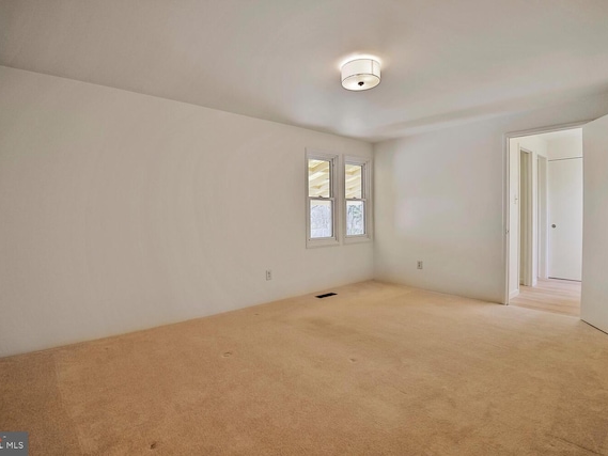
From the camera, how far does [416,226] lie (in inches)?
203

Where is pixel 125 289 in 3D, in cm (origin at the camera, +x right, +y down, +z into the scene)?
(-177, 61, 313)

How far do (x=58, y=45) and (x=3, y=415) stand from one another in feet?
7.99

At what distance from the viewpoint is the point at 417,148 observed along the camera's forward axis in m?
5.09

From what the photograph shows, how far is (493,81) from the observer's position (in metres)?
3.02

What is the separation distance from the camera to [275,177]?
433cm

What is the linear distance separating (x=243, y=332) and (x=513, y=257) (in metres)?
3.87

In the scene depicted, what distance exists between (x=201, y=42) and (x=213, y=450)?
251 centimetres

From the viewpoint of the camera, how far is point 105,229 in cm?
301

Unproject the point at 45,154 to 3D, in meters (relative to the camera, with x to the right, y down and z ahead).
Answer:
(-2.23, -0.64, 2.70)

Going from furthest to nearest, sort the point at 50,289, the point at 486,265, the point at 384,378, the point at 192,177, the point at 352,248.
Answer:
the point at 352,248 → the point at 486,265 → the point at 192,177 → the point at 50,289 → the point at 384,378

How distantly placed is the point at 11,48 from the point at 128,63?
76 cm

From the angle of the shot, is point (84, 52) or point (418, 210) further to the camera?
point (418, 210)

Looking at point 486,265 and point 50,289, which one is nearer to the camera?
point 50,289

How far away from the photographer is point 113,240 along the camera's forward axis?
3059 mm

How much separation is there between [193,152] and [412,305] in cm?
327

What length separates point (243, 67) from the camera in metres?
2.65

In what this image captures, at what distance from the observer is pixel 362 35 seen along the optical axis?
85.7 inches

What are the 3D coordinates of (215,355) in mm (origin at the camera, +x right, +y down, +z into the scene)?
(-746, 1067, 2671)

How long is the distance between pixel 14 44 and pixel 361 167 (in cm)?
462

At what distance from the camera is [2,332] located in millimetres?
2532

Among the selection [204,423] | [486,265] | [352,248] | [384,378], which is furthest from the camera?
[352,248]

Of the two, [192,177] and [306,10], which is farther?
[192,177]
